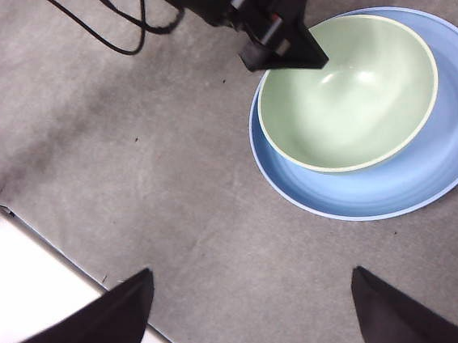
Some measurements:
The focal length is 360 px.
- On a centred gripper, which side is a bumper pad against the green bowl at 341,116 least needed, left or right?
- Left
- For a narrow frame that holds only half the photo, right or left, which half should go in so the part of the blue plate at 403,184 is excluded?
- Left
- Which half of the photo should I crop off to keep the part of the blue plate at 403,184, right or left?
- Left
